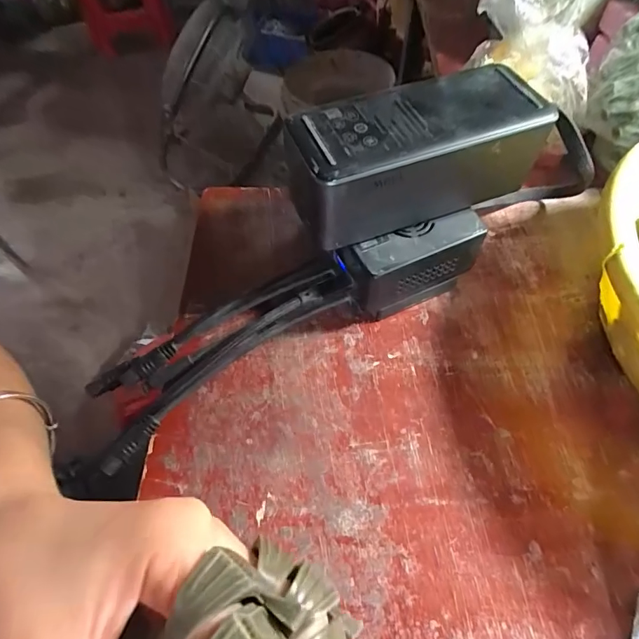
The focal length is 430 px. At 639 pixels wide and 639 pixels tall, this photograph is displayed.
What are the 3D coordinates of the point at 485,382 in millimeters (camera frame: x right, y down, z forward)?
(95, 36, 244)

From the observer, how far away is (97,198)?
1388 millimetres

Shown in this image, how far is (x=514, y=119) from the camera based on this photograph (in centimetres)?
21.0

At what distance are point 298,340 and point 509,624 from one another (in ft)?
0.56

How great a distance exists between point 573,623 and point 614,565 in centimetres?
3.4

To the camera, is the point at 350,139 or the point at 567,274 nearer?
the point at 350,139

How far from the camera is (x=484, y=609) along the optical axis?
188mm

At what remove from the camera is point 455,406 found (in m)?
0.24

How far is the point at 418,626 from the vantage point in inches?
7.27

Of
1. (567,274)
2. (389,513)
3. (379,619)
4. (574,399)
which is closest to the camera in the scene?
(379,619)

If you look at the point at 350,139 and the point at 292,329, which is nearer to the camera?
the point at 350,139

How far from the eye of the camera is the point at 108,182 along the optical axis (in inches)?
57.51

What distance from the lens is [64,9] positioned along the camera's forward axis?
2102 millimetres

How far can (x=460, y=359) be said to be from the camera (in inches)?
9.91

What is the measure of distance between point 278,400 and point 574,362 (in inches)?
6.80

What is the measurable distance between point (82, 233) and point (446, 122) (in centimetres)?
141.6

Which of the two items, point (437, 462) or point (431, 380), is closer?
point (437, 462)

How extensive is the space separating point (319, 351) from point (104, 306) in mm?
1132

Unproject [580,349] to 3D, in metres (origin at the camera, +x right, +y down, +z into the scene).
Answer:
(0.154, 0.018, 0.254)

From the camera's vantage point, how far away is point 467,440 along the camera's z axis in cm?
22.7

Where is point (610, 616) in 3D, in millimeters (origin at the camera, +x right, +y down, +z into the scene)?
(127, 129, 186)

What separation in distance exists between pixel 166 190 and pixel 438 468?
4.751ft

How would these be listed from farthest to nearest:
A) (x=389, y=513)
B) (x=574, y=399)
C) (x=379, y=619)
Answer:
(x=574, y=399) → (x=389, y=513) → (x=379, y=619)
